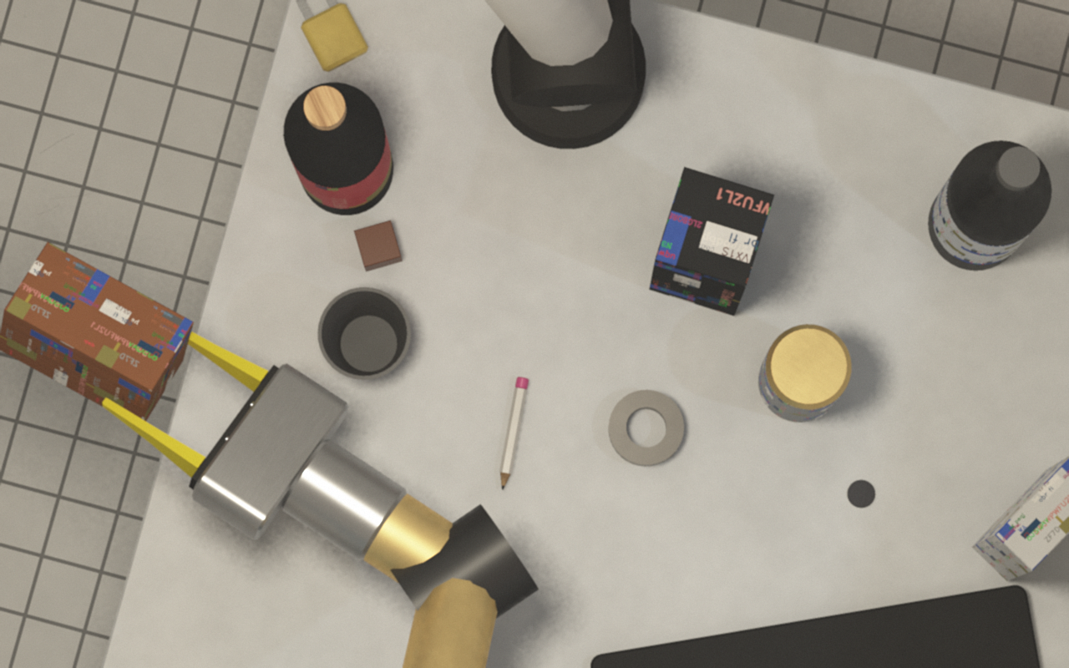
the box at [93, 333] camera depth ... 2.9 m
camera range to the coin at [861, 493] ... 3.1 m
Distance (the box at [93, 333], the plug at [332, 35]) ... 0.4 m
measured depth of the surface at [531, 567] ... 3.1 m
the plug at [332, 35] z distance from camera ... 3.2 m
